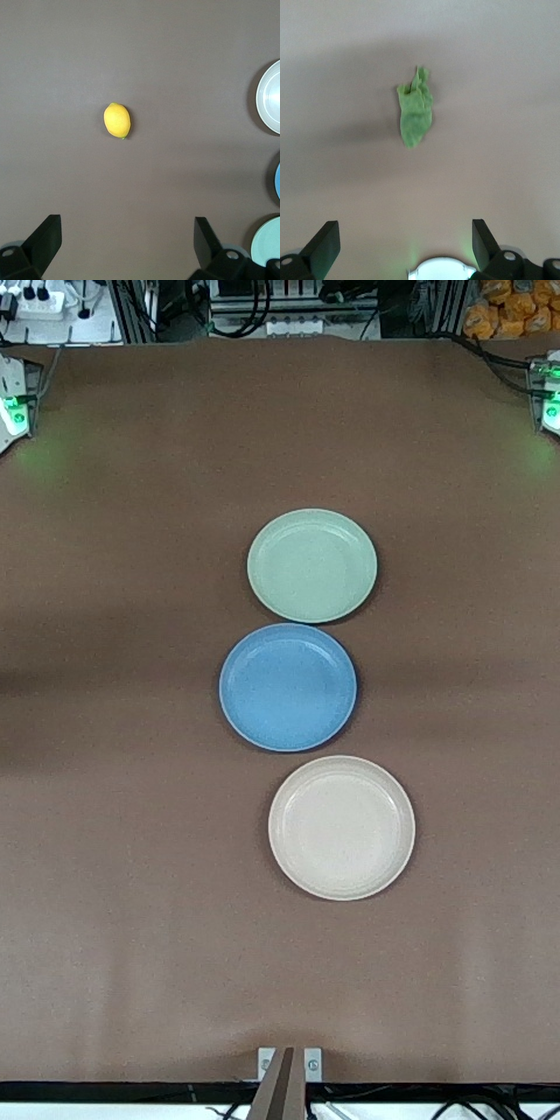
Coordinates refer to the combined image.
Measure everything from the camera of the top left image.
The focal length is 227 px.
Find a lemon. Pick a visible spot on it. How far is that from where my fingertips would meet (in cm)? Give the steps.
Where the fingertips would meet: pixel (128, 228), depth ≈ 16.4 cm
Lemon: pixel (116, 120), depth ≈ 54.4 cm
Forward = object depth − fingertip depth = 54.4 − 16.4 = 38.0 cm
Right of the fingertips ≈ -5.1 cm
Down from the fingertips ≈ -11.5 cm
Total distance = √(forward² + right² + down²) = √(38.0² + (-5.1)² + (-11.5)²) = 40.0 cm
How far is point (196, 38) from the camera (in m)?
0.56
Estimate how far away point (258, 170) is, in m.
0.60
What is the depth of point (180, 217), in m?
0.62
